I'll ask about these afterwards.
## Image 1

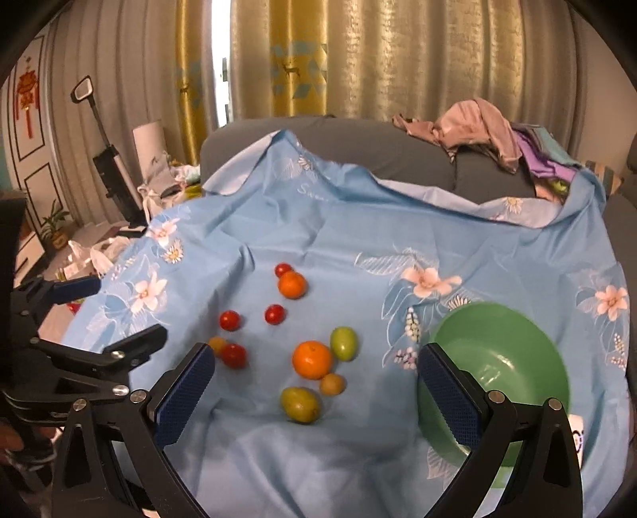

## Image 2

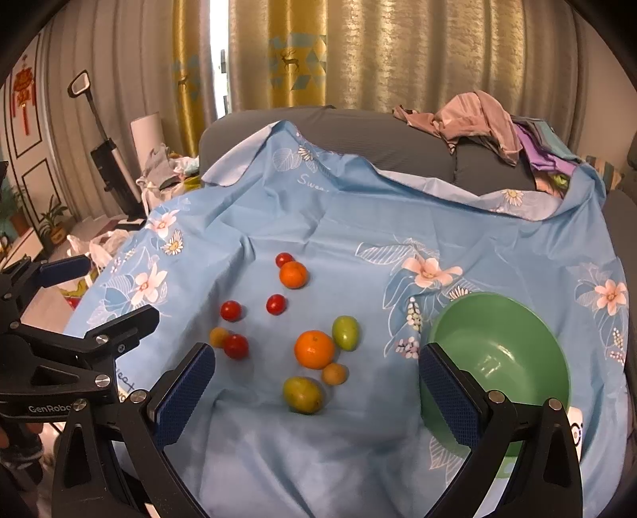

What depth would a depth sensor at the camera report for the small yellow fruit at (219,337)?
Estimated at 0.280 meters.

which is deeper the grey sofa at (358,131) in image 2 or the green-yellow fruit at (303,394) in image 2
I'd go with the grey sofa.

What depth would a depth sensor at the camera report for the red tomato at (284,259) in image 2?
It's about 0.387 meters away.

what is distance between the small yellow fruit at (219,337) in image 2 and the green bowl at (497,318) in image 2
roughly 0.364 meters

